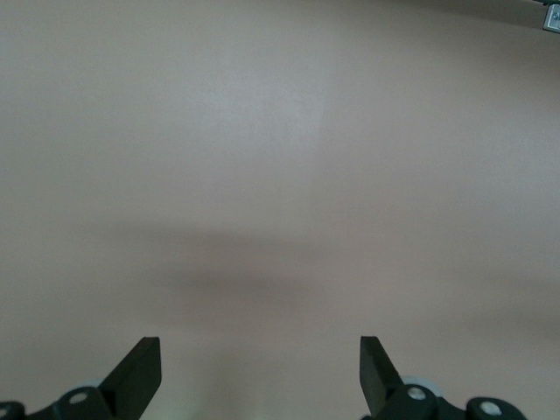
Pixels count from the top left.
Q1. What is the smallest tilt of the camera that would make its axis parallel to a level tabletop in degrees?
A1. 80°.

